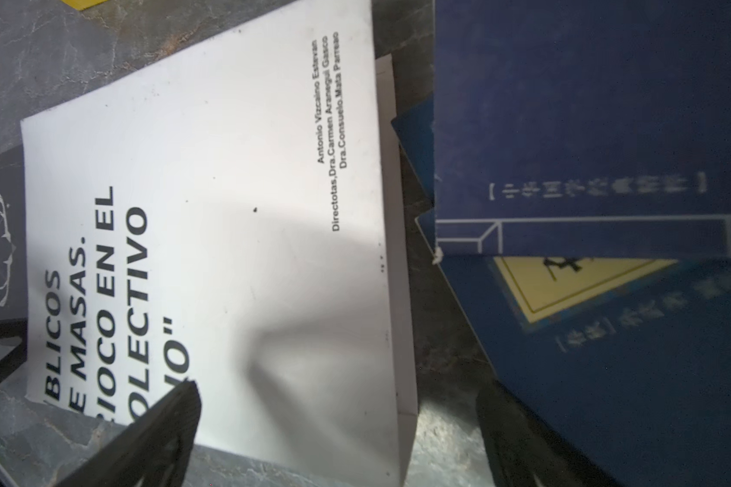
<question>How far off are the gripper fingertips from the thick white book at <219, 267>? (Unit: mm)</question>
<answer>63 millimeters</answer>
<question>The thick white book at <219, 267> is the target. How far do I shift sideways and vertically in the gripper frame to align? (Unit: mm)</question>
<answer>left: 46 millimeters, then up: 23 millimeters</answer>
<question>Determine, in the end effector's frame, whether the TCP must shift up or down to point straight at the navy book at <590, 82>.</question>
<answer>up</answer>
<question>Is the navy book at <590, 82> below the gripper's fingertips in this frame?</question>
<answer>no</answer>
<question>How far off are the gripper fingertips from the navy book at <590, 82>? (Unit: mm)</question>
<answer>114 millimeters</answer>
